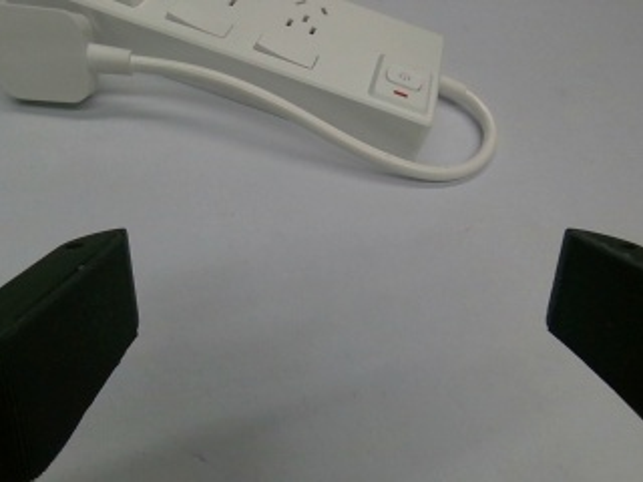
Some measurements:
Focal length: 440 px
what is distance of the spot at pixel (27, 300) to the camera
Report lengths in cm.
6.4
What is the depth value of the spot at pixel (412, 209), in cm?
20.0
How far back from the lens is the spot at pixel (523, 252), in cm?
20.1
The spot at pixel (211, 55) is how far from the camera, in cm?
19.9
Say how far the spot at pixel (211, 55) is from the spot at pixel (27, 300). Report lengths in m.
0.165
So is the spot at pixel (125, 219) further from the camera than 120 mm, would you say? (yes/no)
Yes.
